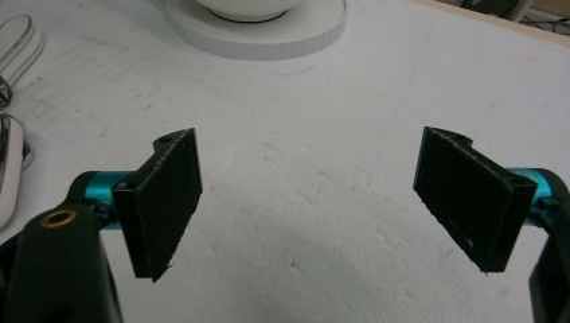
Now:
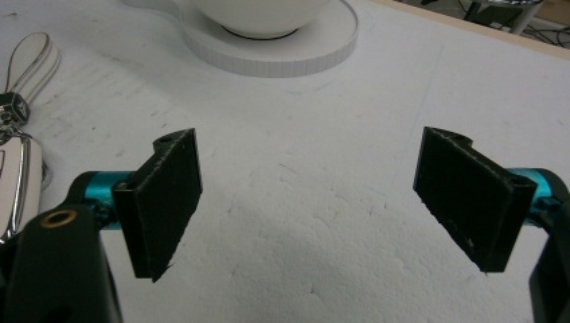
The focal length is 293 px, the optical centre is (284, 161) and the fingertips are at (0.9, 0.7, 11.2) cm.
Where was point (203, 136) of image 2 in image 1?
[188, 117]
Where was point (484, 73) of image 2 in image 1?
[473, 56]
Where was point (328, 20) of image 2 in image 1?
[316, 3]
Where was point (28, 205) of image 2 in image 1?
[8, 182]
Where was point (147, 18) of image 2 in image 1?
[133, 2]
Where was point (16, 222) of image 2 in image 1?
out of view
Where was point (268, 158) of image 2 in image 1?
[252, 137]
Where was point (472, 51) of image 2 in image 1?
[462, 35]
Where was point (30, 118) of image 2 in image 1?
[12, 100]
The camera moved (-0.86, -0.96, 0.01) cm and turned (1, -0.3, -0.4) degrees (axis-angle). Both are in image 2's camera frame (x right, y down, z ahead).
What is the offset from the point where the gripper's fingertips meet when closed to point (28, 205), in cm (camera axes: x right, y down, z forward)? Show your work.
In image 1: (8, 182)
Lens distortion: small
With the camera's turn undone = (8, 182) rotated by (-1, 0.3, 0.4) degrees = (10, 185)
Parallax in y = 185 - 205 = -20 px
Pixels from centre = 185 - 161 = 24 px
Depth = (focal length * move down - pixels from centre * move ahead) / parallax = (293 * (-0.96) - 24 * 0.01) / (-20) = (-281.28 - 0.24) / (-20) = -281.52 / (-20) = 14.1 cm
Right of the camera = (x - centre x) * depth / focal length = (28 - 284) * 14.1 / 293 = -12.3 cm
Down from the camera = (y - centre y) * depth / focal length = (205 - 161) * 14.1 / 293 = 2.1 cm
From the fingertips = (right, down, depth) - fingertips = (-12.3, 2.1, 14.1) - (0.9, 0.7, 11.2) = (-13.2, 1.4, 2.9) cm
Would the fingertips close on that exact spot? no
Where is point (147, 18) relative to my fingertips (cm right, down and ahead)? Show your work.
In image 1: (133, 2)
Lens distortion: small, but the shift is too small to rely on once the turn is undone
Depth ~ 28.4 cm
Right of the camera ~ -13.4 cm
Down from the camera ~ -14.0 cm
From the fingertips = (right, down, depth) - fingertips = (-13.4, -14.0, 28.4) - (0.9, 0.7, 11.2) = (-14.3, -14.7, 17.2) cm
Would the fingertips close on that exact spot? no
